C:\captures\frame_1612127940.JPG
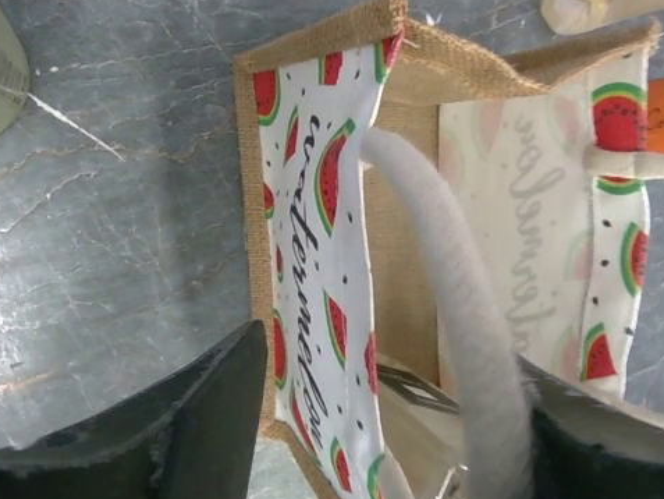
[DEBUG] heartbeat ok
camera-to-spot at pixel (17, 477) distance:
4.4 cm
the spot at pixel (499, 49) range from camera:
36.3 cm
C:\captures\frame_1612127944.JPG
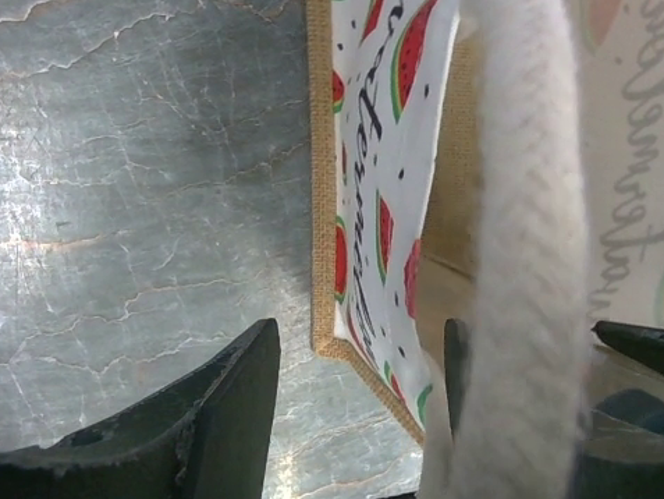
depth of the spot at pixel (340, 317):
30.4 cm
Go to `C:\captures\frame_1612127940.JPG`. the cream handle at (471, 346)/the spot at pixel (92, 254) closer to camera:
The cream handle at (471, 346)
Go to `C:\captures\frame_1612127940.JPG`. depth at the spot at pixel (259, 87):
28.9 cm
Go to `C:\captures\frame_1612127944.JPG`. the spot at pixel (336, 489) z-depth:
34.6 cm
